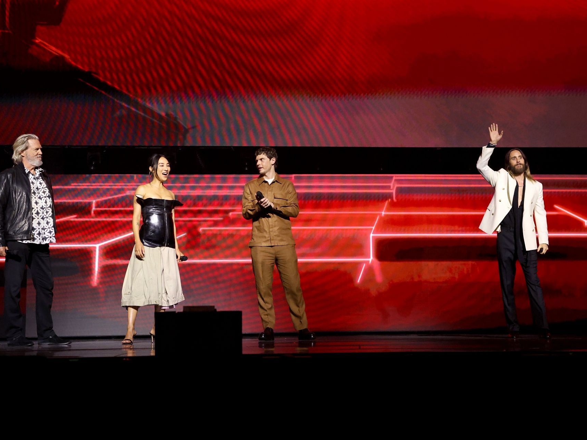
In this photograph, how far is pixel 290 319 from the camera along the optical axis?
6.09 m

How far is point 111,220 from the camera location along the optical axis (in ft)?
19.7

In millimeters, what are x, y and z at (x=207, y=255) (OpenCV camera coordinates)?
(-940, 385, 6091)

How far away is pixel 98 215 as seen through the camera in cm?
598

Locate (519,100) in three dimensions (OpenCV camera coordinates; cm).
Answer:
(227, -120, 565)

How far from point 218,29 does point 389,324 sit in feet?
11.7

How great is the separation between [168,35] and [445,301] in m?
4.03

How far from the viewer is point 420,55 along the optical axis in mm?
5689

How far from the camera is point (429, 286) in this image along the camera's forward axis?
6.18 meters

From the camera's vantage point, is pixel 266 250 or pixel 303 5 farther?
pixel 303 5

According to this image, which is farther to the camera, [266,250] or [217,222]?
[217,222]

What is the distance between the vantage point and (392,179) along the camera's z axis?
20.3 feet

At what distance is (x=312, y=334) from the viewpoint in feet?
15.1

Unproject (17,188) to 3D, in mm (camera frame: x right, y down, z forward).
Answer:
(-2100, -239, 4217)

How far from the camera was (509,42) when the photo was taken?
5688 millimetres

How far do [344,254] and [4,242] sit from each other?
3396 millimetres

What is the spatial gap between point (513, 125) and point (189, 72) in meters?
3.28

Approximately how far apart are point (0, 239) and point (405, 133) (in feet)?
12.3

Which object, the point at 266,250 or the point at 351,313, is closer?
the point at 266,250

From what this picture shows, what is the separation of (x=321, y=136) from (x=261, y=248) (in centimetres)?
156

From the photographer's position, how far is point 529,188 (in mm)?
4881
